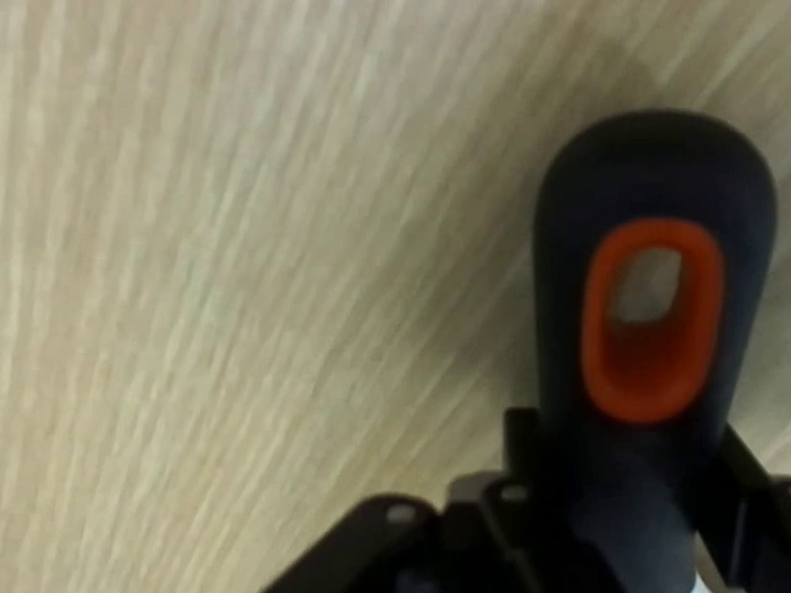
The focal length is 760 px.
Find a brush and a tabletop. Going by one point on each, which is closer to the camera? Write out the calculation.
Brush: at (651, 378), depth ≈ 12.9 cm
Tabletop: at (144, 331), depth ≈ 17.4 cm
Compare the depths: 12.9 < 17.4
Closer to the camera: brush
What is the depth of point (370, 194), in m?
0.144
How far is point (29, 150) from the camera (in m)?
0.145
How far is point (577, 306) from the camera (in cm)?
12.0
